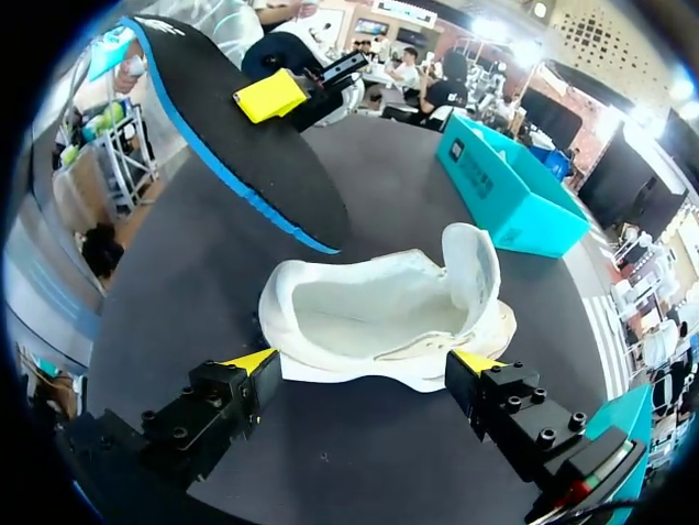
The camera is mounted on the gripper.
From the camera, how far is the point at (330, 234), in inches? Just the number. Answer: 4.7
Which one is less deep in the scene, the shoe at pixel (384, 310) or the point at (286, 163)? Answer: point at (286, 163)
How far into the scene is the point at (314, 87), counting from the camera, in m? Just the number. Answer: 0.140
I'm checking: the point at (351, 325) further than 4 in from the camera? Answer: yes
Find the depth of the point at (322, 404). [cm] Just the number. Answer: 19.8
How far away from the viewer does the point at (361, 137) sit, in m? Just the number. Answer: 0.565
